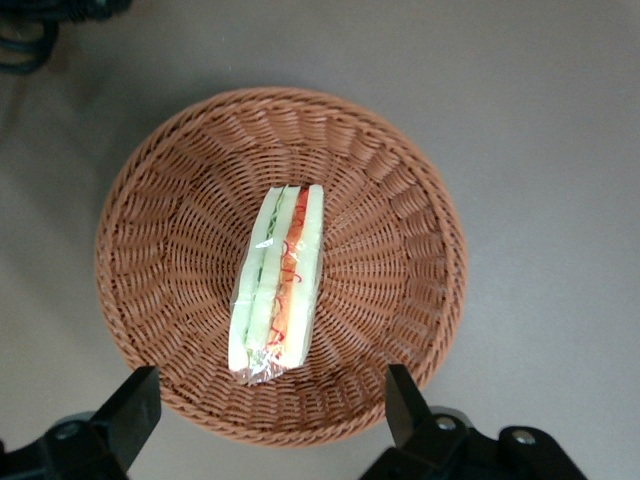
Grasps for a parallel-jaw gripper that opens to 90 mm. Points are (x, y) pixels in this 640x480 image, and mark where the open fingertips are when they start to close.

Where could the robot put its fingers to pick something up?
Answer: [[218, 292], [326, 313]]

